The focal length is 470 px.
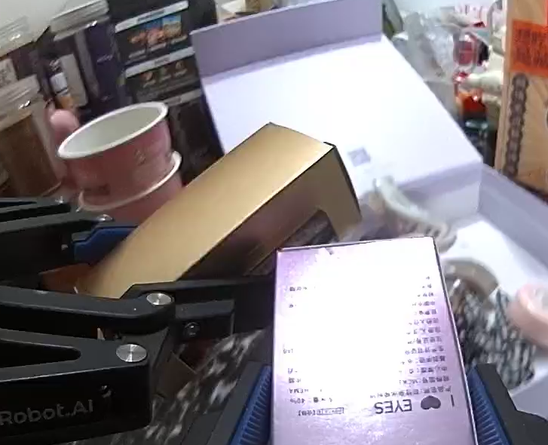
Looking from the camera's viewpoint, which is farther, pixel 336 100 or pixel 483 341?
pixel 336 100

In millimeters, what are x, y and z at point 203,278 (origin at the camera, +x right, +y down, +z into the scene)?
(-22, 17, 142)

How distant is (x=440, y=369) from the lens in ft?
0.351

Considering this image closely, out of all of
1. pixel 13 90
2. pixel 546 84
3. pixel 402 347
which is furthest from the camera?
pixel 13 90

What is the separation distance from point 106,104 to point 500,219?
389 mm

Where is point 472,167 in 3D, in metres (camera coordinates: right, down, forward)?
(0.183, -0.053, 0.403)

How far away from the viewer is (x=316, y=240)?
16.2 centimetres

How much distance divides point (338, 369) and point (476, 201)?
1.185 ft

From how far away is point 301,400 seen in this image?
110 millimetres

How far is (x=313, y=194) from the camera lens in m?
0.154

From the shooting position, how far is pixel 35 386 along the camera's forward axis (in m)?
0.079

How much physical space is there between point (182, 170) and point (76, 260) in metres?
0.385

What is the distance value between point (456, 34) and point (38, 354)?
79.6 centimetres

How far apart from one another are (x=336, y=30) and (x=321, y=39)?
0.021 meters

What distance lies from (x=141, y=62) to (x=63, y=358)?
46.3 cm

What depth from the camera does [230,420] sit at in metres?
0.093

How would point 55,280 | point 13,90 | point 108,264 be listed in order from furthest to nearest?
1. point 13,90
2. point 55,280
3. point 108,264

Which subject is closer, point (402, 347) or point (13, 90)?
point (402, 347)

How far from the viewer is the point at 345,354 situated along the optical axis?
116 millimetres

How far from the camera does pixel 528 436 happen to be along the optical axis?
0.076 meters

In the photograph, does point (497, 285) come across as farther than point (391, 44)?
No

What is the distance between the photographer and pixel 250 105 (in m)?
0.464

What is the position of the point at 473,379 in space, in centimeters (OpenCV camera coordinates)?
(4.9, 3.9, 10.3)
